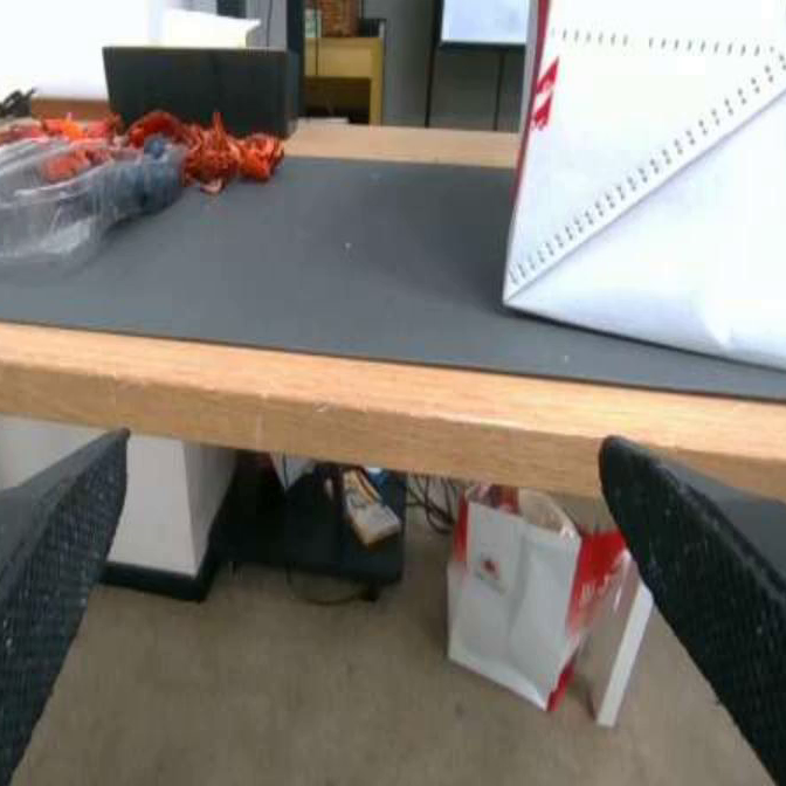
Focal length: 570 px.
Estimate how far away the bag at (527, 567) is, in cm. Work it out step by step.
Actual size ≈ 31.8 cm
Endpoints: (473, 669), (560, 507)
Size in the image = √((560 − 473)² + (669 − 507)²) = 184 px
Distance from the camera = focal length × actual size ÷ size in the image = 570 × 31.8 ÷ 184 = 98.5 cm
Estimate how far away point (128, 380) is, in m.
0.25
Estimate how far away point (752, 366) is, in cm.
25.8
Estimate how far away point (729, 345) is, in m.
0.26
